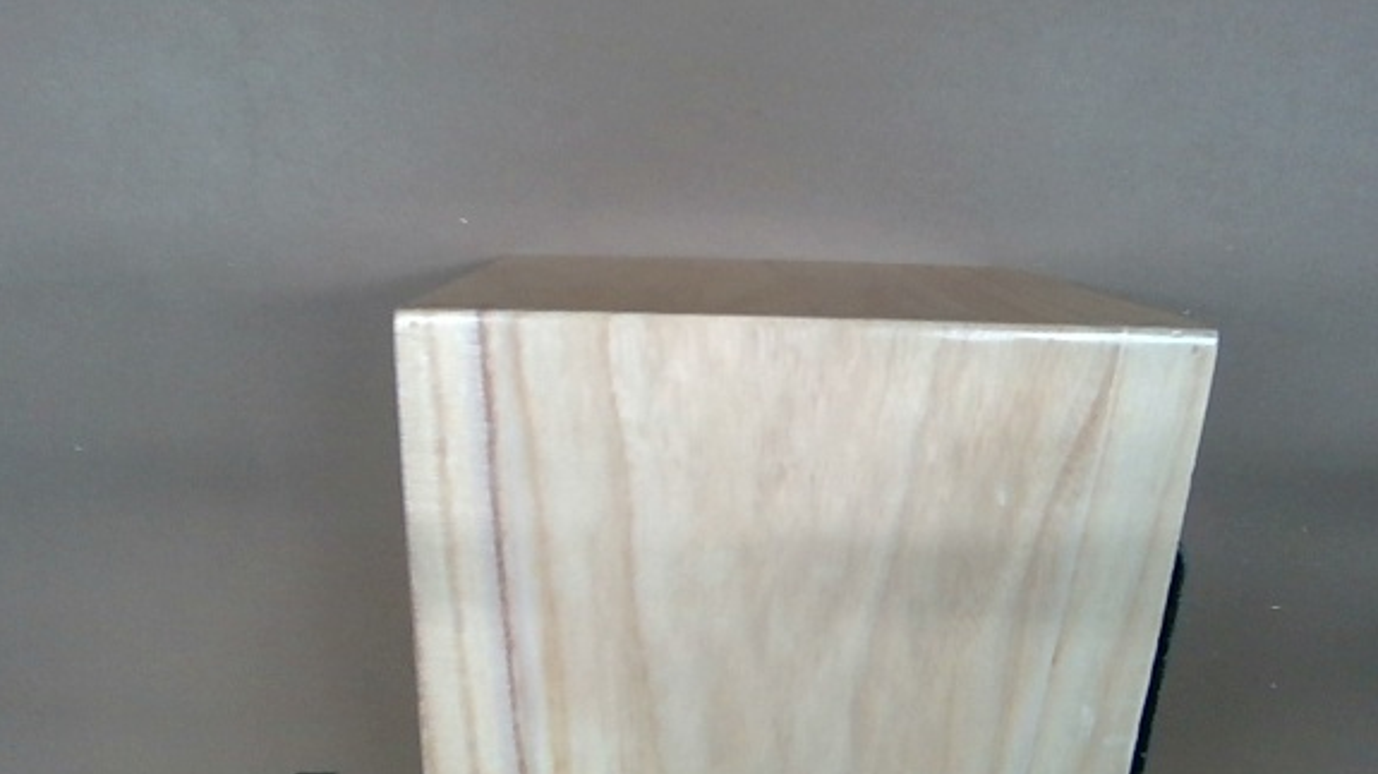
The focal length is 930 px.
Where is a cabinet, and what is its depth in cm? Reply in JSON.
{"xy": [813, 667], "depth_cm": 32.4}
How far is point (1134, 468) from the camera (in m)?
0.301
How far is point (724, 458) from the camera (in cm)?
30.0
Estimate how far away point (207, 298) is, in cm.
49.3
